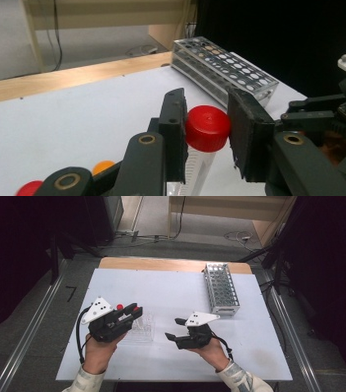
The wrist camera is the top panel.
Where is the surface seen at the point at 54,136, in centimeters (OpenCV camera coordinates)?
(-18.5, 6.0, 34.3)

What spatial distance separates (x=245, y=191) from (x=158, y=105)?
8.87 inches

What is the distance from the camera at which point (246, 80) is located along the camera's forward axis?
430 millimetres

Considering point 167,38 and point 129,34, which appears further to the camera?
point 129,34

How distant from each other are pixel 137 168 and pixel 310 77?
46.77 inches

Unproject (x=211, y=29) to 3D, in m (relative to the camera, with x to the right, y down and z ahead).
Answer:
(0.281, -0.493, 1.551)

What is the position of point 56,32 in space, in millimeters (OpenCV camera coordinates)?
(-757, -425, 1443)

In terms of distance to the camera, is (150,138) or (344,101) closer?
(150,138)

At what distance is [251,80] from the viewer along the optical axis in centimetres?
43.5

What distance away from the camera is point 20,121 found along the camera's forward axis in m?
0.356

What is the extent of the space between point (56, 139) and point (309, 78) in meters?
1.113

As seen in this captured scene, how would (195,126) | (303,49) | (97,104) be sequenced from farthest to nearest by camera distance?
1. (303,49)
2. (97,104)
3. (195,126)

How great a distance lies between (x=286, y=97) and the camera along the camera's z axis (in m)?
0.544

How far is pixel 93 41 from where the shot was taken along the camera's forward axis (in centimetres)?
216.0

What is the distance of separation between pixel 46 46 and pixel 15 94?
1341mm

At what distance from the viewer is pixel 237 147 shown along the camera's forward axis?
90 mm

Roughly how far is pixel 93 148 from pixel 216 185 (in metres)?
0.197

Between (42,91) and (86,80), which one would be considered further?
(86,80)

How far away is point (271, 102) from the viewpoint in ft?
1.675

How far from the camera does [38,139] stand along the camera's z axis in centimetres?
33.4

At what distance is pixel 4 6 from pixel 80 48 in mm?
1300

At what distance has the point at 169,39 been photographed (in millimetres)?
2129

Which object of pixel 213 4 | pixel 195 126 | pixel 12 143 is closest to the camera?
pixel 195 126
